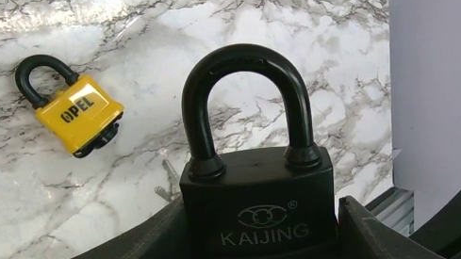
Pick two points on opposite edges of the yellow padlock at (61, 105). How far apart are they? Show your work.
Actual size ≈ 4.3 cm
Endpoints: (43, 123), (90, 77)
Size in pixels = √((90 − 43)² + (123 − 77)²) = 66 px
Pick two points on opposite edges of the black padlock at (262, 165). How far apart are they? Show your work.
Actual size ≈ 5.0 cm
Endpoints: (183, 172), (330, 160)
Size in pixels = √((330 − 183)² + (172 − 160)²) = 147 px
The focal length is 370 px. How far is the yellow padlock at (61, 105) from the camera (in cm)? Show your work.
Depth = focal length × actual size / size in pixels = 370 × 4.3 / 66 = 24.1 cm
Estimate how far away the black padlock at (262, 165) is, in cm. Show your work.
Depth = focal length × actual size / size in pixels = 370 × 5.0 / 147 = 12.6 cm
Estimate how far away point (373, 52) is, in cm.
53.1
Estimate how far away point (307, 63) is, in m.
0.439
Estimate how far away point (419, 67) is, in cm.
58.3
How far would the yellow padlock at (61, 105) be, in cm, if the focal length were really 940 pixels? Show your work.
Depth = focal length × actual size / size in pixels = 940 × 4.3 / 66 = 61.2 cm
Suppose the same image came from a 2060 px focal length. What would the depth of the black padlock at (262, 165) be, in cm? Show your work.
Depth = focal length × actual size / size in pixels = 2060 × 5.0 / 147 = 70.1 cm
